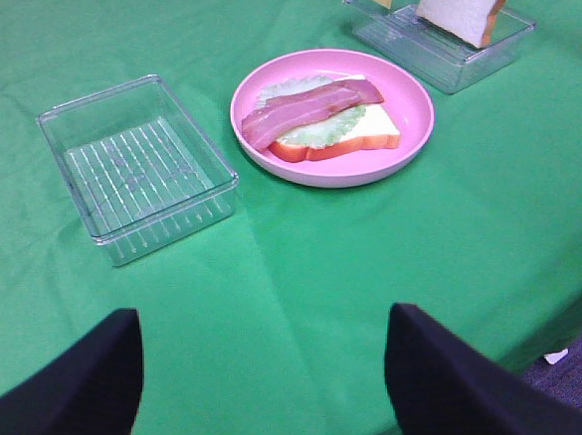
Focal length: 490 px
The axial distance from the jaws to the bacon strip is 41 cm.
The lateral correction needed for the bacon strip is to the right.
